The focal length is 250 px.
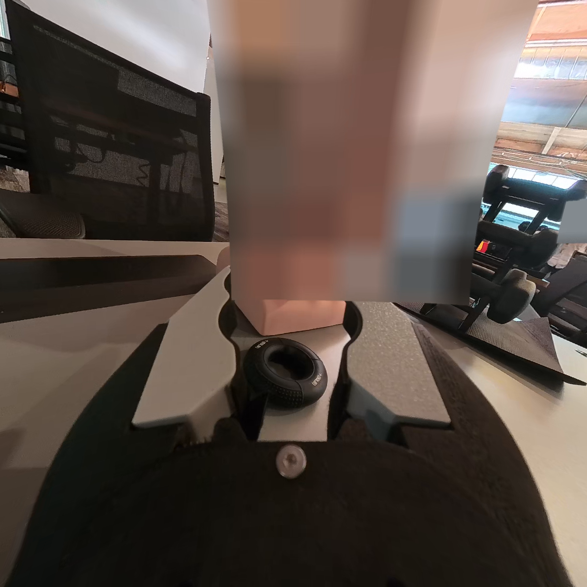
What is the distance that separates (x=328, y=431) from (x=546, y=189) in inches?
21.41

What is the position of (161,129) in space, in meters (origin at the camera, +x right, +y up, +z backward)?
(-0.380, 0.471, -0.707)

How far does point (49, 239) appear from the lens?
1.056 ft

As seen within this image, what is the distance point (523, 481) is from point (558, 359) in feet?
2.196

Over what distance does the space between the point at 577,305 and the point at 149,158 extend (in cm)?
307.7

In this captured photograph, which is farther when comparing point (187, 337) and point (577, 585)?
point (577, 585)

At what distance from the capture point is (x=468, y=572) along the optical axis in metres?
0.038

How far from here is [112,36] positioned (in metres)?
2.966

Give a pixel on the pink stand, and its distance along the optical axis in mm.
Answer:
(295, 318), 281 mm

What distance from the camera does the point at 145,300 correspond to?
0.268 meters

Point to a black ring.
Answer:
[286, 375]

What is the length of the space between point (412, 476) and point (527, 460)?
0.929ft

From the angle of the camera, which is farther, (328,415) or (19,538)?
(328,415)

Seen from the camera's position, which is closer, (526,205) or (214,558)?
(214,558)

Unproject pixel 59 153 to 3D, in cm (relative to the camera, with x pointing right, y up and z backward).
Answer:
(-52.9, 31.7, -55.8)

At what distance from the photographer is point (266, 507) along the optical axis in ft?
0.144

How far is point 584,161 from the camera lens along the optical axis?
487.0 centimetres

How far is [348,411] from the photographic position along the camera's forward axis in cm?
7.9

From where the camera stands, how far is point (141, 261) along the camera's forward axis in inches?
13.54
